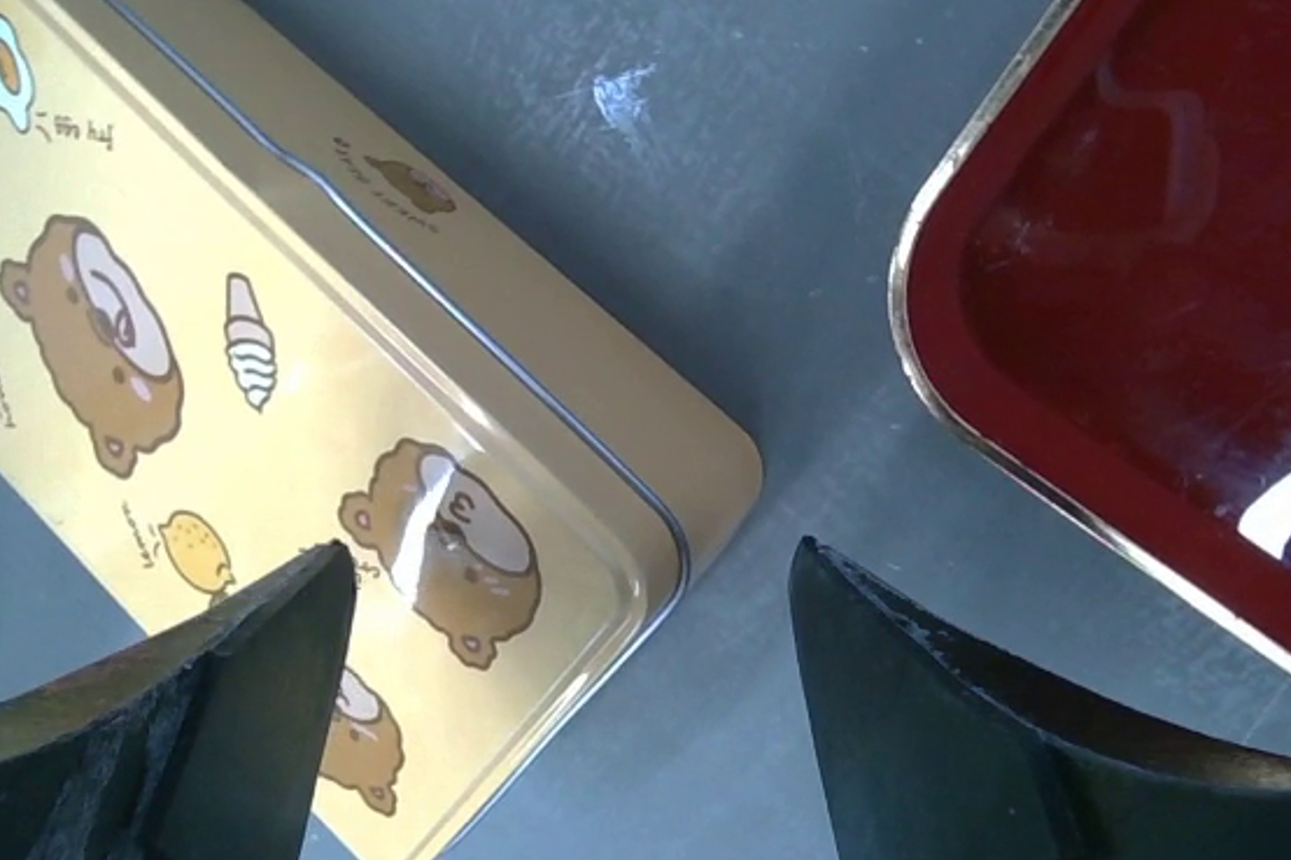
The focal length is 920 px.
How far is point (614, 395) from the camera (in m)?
0.17
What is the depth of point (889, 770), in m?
0.10
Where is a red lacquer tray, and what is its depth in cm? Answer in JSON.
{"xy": [1115, 290], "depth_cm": 14.9}
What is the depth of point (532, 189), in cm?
19.5
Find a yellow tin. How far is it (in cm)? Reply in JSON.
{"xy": [213, 315], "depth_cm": 16.9}
